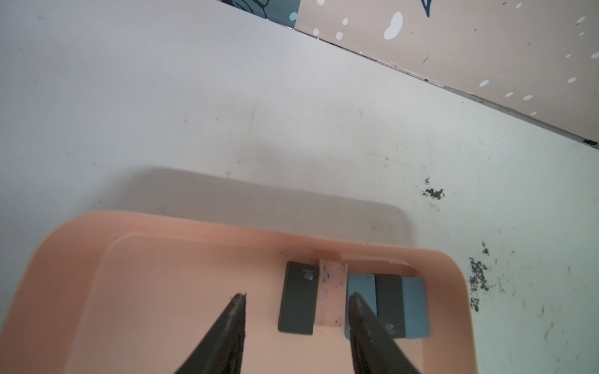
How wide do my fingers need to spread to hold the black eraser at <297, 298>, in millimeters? ~26 mm
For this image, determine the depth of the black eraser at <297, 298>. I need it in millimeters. ~154 mm
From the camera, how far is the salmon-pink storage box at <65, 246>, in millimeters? ~113 mm
